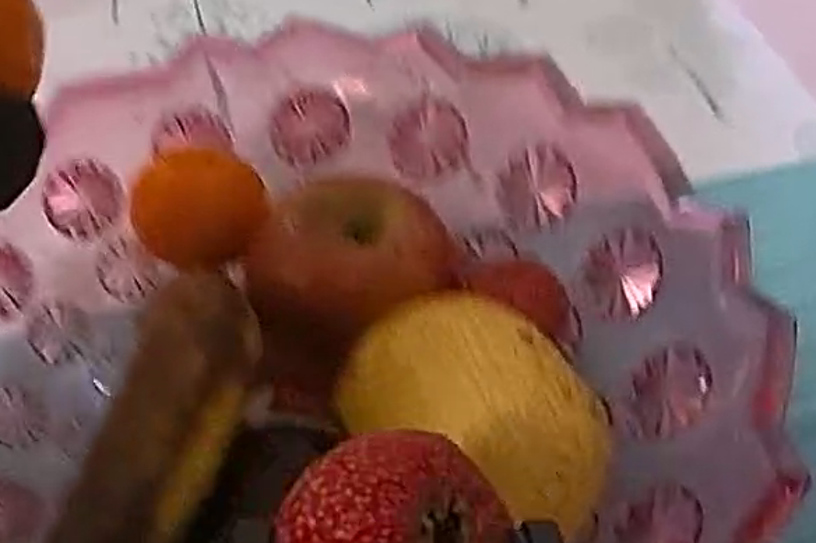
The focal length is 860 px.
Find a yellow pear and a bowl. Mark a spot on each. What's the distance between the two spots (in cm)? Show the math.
Yellow pear: at (478, 409), depth: about 18.8 cm
Bowl: at (688, 479), depth: about 20.6 cm
Difference in the image plane: about 6.0 cm
Depth difference = 20.6 - 18.8 = 1.8 cm
Straight-line distance = sqrt(difference in the image plane^2 + depth difference^2) = sqrt(6.0^2 + 1.8^2) = 6.3 cm
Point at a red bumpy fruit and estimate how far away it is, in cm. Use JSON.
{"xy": [394, 542], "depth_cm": 10.6}
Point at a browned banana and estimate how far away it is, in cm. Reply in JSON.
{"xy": [148, 479], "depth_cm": 17.5}
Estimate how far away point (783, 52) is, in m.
0.388
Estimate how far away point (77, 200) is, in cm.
28.5
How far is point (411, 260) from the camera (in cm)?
24.2
